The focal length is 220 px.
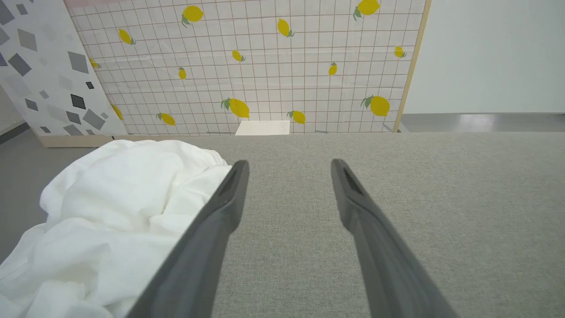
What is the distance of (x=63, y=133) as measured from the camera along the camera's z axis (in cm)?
107.7

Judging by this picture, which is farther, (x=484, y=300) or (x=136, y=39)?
(x=136, y=39)

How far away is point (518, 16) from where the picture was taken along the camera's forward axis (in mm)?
826

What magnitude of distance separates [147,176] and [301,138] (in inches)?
10.66

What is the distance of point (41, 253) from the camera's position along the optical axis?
16.5cm

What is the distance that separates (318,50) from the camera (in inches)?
31.05

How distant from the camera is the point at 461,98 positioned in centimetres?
103.8

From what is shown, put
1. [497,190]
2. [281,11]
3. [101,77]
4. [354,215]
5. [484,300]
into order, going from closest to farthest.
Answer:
[354,215] < [484,300] < [497,190] < [281,11] < [101,77]

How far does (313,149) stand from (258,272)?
0.229 metres

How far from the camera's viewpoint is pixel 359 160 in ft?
1.148

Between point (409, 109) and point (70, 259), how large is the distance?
49.90 inches

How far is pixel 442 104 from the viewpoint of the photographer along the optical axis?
105.9 cm

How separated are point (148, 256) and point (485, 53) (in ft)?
4.454

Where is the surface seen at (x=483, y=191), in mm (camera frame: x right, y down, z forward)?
(269, 54, 278)

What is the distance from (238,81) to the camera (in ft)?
2.863

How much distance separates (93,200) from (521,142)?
63.7 cm

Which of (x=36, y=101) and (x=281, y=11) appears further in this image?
(x=36, y=101)

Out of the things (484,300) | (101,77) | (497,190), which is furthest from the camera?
(101,77)

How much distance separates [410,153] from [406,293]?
355 mm

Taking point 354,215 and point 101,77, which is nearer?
point 354,215

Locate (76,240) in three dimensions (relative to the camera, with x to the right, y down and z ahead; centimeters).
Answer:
(-16.8, 7.4, 17.2)

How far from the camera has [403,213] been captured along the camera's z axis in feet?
0.851

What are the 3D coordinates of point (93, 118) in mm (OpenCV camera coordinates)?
(-889, -157, 1010)
